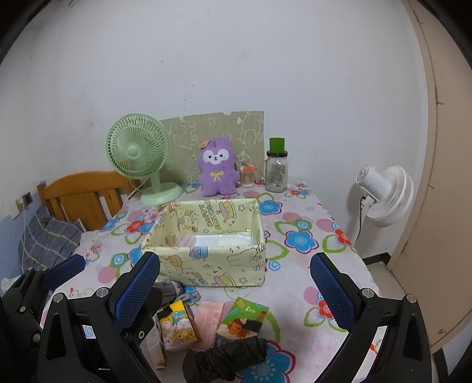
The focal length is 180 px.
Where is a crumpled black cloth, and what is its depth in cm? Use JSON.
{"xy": [227, 356], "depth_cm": 15.7}
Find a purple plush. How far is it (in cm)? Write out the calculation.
Position in the image: (217, 168)
Endpoints: (198, 169), (236, 165)
Apparent span = √((236 − 198)² + (169 − 165)²) = 38 px
Physical span ≈ 13.5 cm
Distance from the camera = focal length × physical span / apparent span = 180 × 13.5 / 38 = 63.9 cm
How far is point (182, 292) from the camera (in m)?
0.284
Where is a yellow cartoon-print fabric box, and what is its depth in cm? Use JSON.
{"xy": [206, 265], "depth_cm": 26.6}
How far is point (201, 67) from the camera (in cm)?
54.8
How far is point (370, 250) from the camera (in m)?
0.991
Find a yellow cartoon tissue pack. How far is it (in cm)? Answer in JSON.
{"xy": [177, 324], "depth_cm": 20.3}
